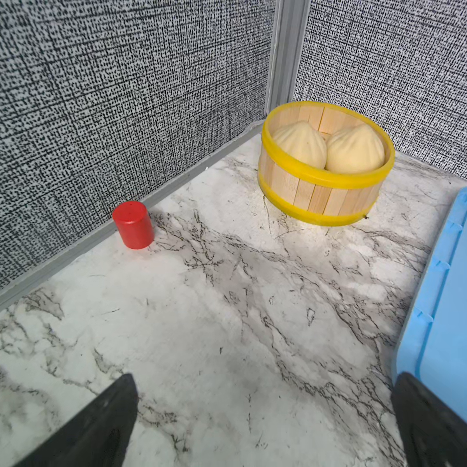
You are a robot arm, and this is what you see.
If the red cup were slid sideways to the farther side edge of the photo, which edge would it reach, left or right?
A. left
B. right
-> B
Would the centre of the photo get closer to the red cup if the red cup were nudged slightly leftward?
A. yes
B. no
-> B
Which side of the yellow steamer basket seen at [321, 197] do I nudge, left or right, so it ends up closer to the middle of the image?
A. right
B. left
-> A
